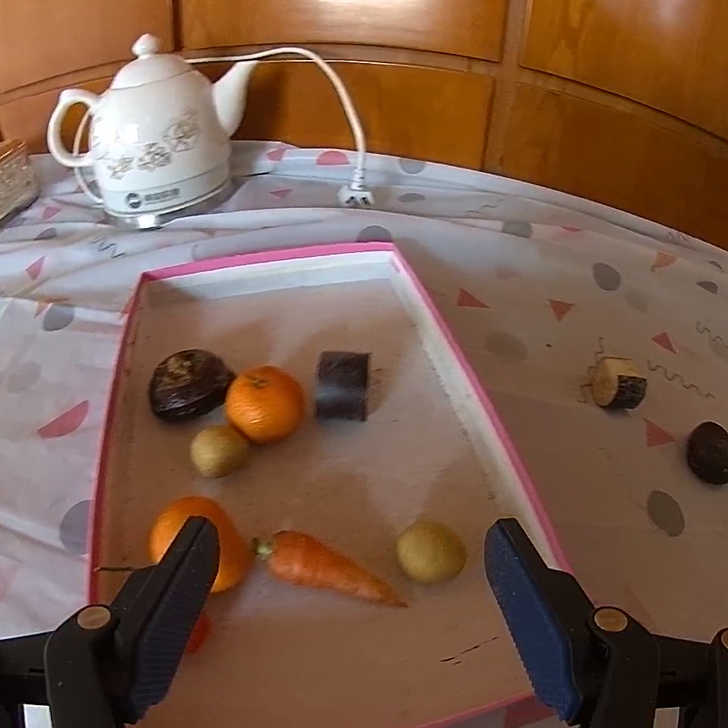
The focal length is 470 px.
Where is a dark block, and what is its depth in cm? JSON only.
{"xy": [343, 384], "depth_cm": 23.4}
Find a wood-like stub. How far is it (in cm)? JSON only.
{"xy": [617, 384], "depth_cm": 25.7}
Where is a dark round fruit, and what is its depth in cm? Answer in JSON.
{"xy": [713, 452], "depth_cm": 23.1}
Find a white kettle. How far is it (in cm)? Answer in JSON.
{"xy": [160, 135], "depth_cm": 35.5}
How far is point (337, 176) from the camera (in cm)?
47.9
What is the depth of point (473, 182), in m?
0.46
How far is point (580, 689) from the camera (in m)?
0.06
